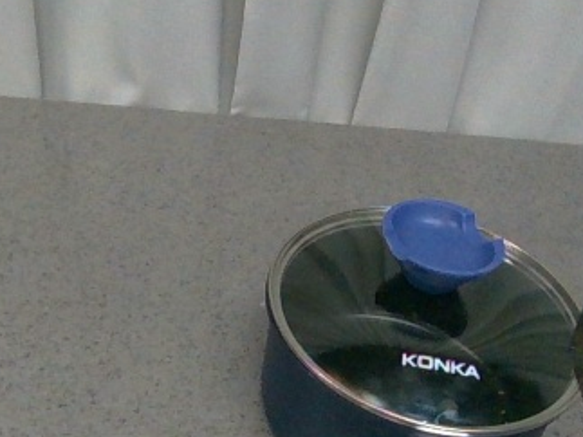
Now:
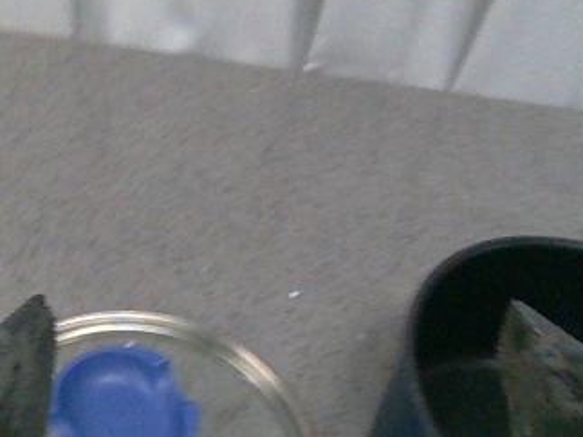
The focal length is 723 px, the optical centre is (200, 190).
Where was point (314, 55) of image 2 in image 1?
[237, 101]
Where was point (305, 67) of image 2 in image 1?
[231, 111]
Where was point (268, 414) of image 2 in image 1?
[187, 357]
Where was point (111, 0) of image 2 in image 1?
[69, 66]
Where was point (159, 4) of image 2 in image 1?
[108, 67]
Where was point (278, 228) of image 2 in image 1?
[202, 232]
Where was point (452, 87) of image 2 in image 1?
[351, 121]
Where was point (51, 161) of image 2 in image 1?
[23, 191]
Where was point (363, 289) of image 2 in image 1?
[267, 272]
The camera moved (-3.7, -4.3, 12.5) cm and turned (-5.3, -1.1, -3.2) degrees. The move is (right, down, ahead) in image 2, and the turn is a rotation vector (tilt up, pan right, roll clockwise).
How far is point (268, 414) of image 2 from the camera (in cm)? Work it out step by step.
Match in image 1: (187, 357)
Lens distortion: small
Corrected for the turn = (187, 357) rotated by (5.3, 1.1, 3.2) degrees = (194, 287)
Disparity in y = 287 − 414 = -127 px
Pixels from centre = 287 − 190 = 97 px
Depth = (focal length × move down − pixels from centre × move ahead) / disparity = (723 × (-4.3) − 97 × 12.5) / (-127) = (-3108.9 − 1212.5) / (-127) = -4321.4 / (-127) = 34.0 cm
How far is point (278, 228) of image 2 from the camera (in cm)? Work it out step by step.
Match in image 1: (202, 232)
Lens distortion: small
Corrected for the turn = (202, 232) rotated by (5.3, 1.1, 3.2) degrees = (215, 166)
Disparity in x = 215 − 278 = -63 px
Pixels from centre = 215 − 200 = 15 px
Depth = (focal length × move right − pixels from centre × move ahead) / disparity = (723 × (-3.7) − 15 × 12.5) / (-63) = (-2675.1 − 187.5) / (-63) = -2862.6 / (-63) = 45.4 cm
